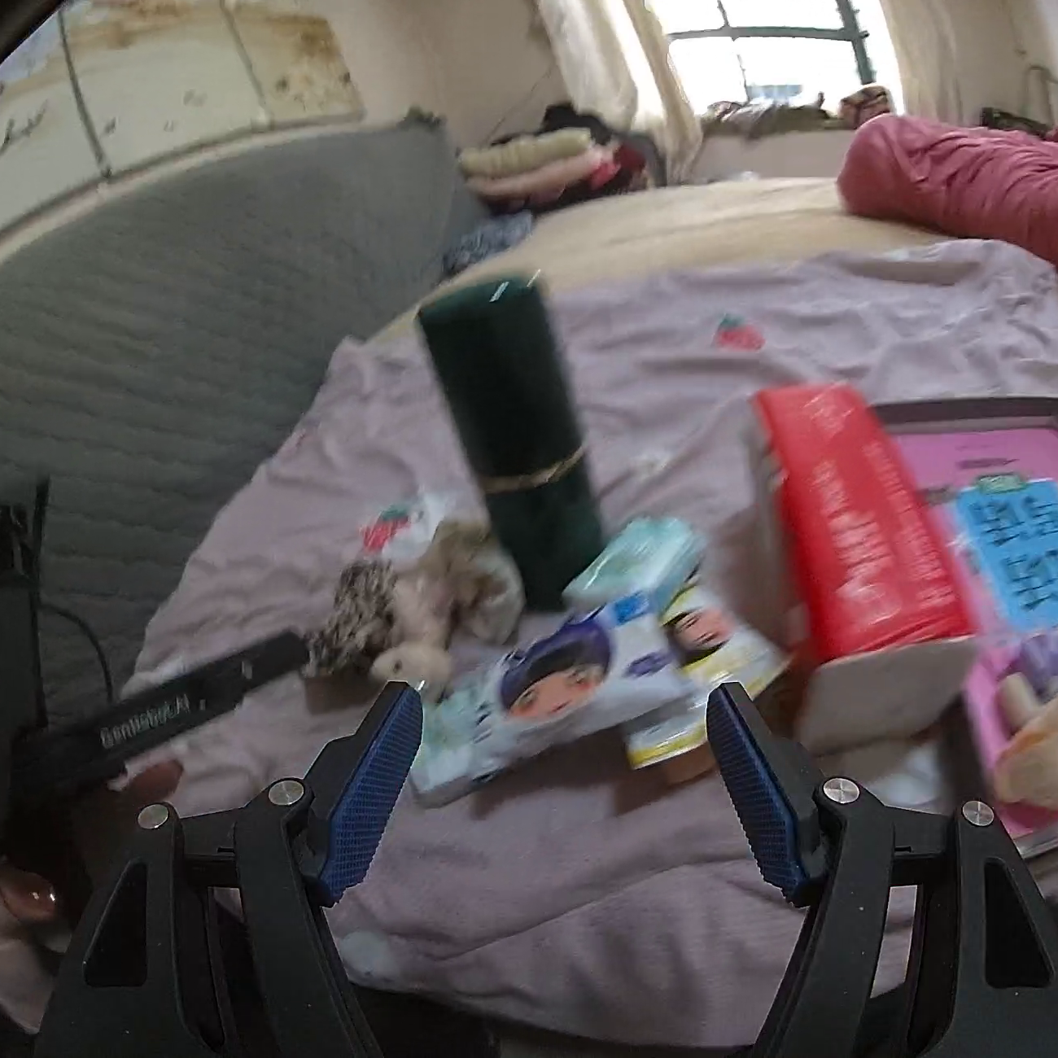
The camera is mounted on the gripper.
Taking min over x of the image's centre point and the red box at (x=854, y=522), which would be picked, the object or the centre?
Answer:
The centre.
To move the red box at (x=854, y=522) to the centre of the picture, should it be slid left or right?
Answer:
Left.
